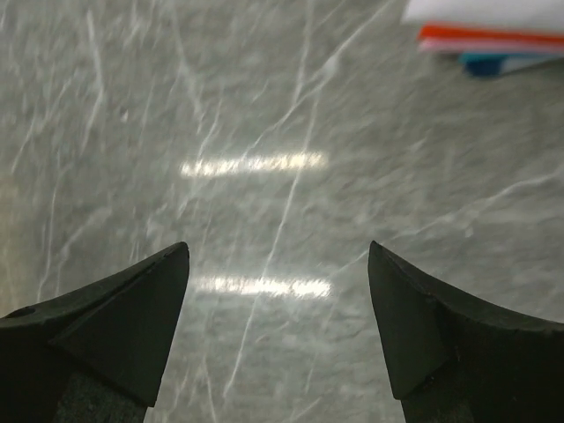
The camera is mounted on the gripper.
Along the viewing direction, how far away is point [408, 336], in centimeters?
9.8 cm.
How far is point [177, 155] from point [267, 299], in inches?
6.9 in.
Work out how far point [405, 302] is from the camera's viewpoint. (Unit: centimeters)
10.0 cm.
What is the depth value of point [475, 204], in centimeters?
28.1 cm.
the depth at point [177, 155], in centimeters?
36.5 cm.
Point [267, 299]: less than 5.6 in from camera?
No.
